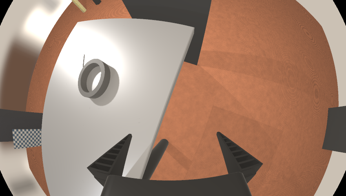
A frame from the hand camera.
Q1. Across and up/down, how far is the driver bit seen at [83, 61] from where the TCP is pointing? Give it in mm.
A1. 272 millimetres to the left, 77 millimetres up.

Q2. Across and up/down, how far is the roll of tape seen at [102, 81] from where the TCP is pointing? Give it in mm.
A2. 157 millimetres to the left, 25 millimetres up.

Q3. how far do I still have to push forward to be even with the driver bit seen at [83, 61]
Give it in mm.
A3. 201 millimetres.

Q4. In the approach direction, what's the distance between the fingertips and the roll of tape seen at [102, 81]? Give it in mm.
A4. 130 millimetres.

